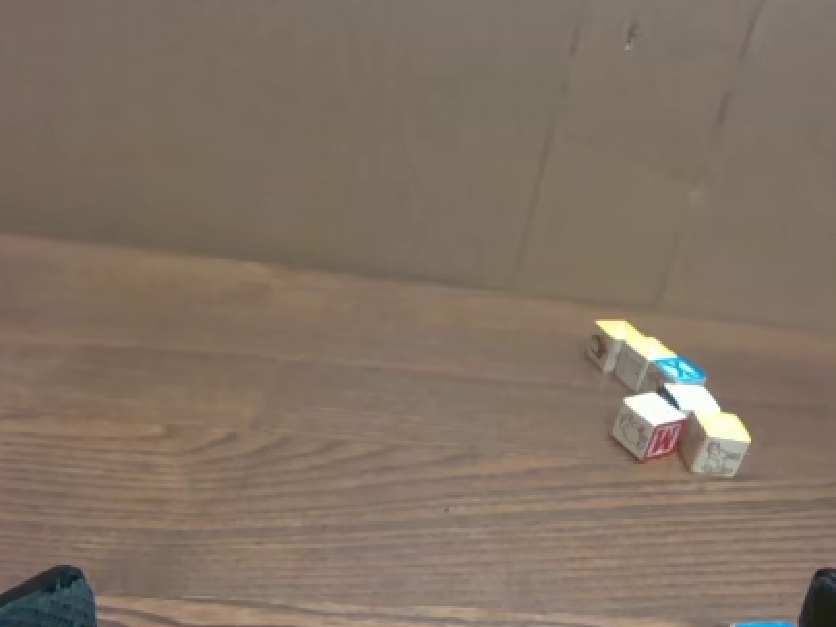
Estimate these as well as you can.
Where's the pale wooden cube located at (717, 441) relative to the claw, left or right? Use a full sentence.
To bring the tool in line with the pale wooden cube located at (717, 441), nudge it right.

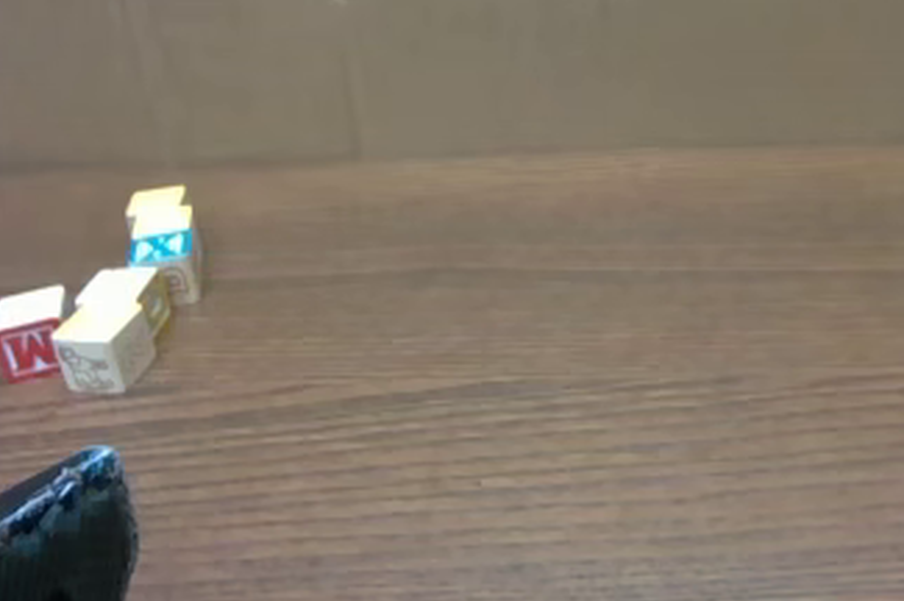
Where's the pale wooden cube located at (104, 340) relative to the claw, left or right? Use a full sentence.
To bring the tool in line with the pale wooden cube located at (104, 340), nudge it left.

